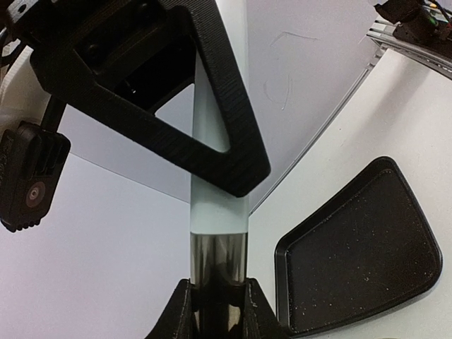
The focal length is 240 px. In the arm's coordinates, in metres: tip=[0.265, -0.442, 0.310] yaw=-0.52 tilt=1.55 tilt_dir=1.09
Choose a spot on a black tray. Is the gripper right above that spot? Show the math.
Black tray: pixel (364, 254)
Spot straight below the gripper: (447, 312)
Gap right in the image ≈ -0.063 m
Gap up in the image ≈ 0.164 m
Image right, in the arm's axes = (cos(yaw), sin(yaw)) = (cos(-0.52), sin(-0.52)) = (0.868, -0.497)
Image up, in the arm's axes = (-sin(yaw), cos(yaw)) = (0.497, 0.868)
Move = gap right * image right + gap up * image up = -0.063 * (0.868, -0.497) + 0.164 * (0.497, 0.868) = (0.027, 0.174) m
Goal = tip + move = (0.265, -0.442) + (0.027, 0.174) = (0.292, -0.268) m
Distance to move = sqrt(0.027^2 + 0.174^2) = 0.176 m
Lined up (within 0.02 m)? 0.176 >= 0.02, so no
